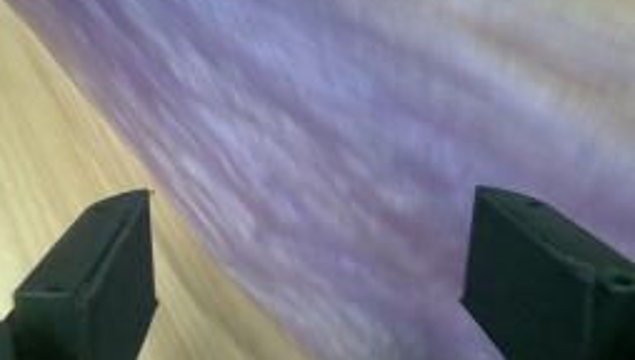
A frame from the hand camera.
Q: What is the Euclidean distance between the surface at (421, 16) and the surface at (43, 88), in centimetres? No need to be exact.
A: approx. 11 cm
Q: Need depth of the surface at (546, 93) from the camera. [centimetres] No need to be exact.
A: approx. 16 cm
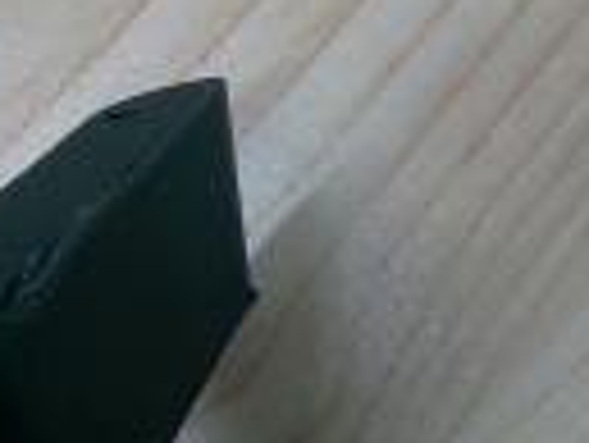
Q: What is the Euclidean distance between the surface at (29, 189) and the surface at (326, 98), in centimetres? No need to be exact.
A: approx. 4 cm
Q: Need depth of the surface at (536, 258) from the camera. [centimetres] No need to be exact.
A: approx. 10 cm
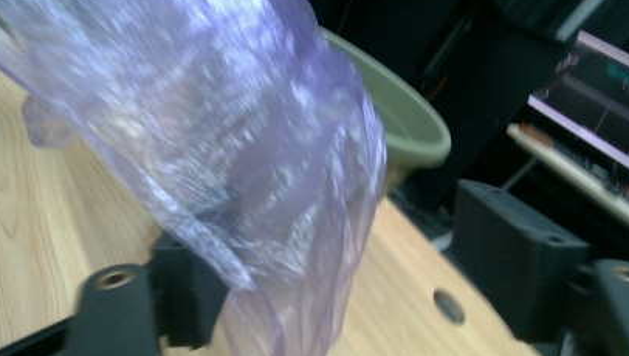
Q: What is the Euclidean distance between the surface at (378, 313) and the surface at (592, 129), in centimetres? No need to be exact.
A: approx. 174 cm
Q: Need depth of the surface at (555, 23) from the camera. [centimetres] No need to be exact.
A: approx. 175 cm
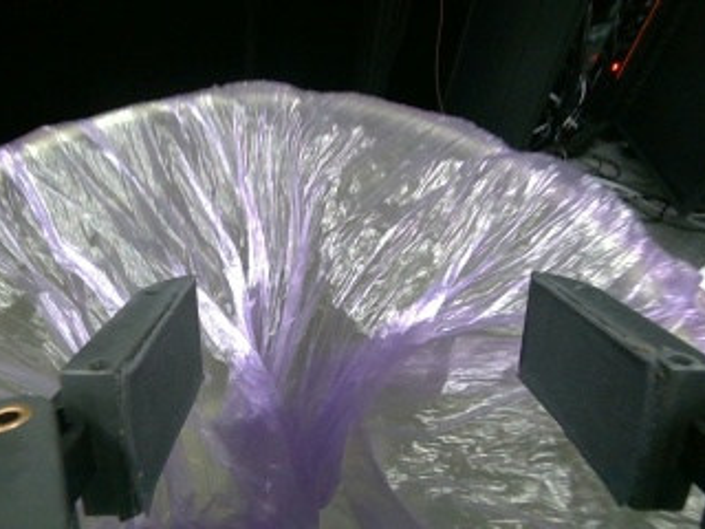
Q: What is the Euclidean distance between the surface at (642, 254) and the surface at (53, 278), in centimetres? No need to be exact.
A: approx. 16 cm
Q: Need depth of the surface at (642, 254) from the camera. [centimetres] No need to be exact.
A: approx. 13 cm
